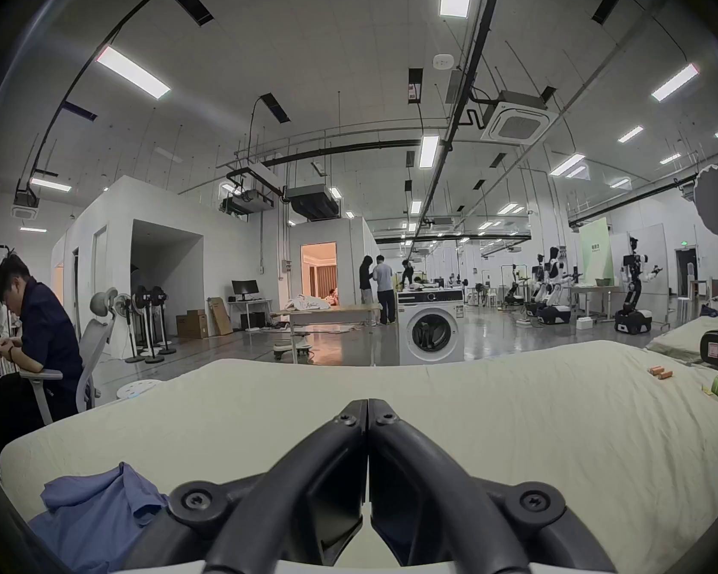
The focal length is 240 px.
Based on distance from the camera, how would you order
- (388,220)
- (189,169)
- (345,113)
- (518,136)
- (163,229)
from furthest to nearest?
(388,220), (189,169), (345,113), (163,229), (518,136)

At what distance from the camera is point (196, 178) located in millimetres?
6820

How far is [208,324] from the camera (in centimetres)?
480.9

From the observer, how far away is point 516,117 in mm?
2465

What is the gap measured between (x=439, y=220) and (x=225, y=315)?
23.171ft

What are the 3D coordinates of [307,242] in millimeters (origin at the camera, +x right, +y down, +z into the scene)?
(-1604, -1389, 7339)

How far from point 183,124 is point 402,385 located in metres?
7.379

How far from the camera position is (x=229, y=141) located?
218.10 inches

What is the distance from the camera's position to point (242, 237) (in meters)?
6.289

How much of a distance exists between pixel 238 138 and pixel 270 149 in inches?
40.86

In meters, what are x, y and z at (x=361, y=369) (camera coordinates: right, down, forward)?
(0.009, 0.330, 0.931)

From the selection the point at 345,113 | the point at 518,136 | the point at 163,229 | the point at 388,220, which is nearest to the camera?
the point at 518,136

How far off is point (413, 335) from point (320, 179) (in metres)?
8.064

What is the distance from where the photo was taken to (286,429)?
489 millimetres

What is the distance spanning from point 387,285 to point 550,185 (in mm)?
5955

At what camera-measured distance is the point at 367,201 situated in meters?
9.204

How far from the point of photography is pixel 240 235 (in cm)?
619.5

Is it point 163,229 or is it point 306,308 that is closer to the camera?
point 306,308

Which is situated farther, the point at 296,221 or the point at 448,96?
the point at 296,221

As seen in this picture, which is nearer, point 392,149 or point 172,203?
point 172,203

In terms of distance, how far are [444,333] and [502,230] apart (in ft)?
24.755

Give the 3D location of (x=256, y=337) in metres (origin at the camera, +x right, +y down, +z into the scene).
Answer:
(-2.201, 1.064, 4.849)

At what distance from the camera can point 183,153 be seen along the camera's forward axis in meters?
5.409
